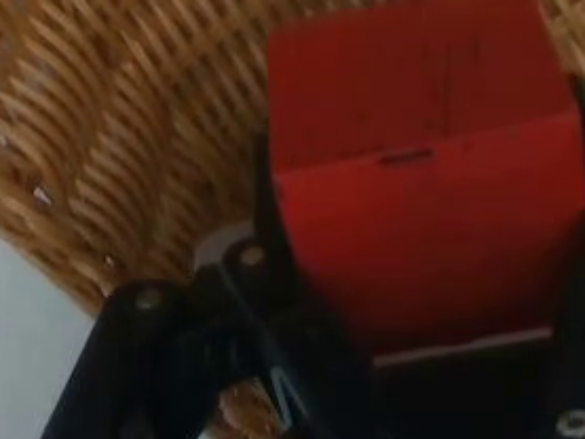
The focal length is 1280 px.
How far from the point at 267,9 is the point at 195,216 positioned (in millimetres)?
55

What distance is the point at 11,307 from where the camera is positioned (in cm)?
37.8

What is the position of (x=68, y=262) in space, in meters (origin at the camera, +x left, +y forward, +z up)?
(0.052, 0.297, -0.010)

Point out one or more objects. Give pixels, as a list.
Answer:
- cube (427,155)

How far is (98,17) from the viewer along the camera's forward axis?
0.315m

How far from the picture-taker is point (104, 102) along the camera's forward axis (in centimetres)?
31.6

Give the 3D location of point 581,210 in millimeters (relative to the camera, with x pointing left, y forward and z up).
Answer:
(-39, 176, 1)

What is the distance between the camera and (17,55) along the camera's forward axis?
299mm

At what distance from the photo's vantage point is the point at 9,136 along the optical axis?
0.289 m

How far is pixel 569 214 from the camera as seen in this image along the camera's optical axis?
176 mm

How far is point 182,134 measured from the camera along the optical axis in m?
0.333

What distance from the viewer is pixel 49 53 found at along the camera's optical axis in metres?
0.304
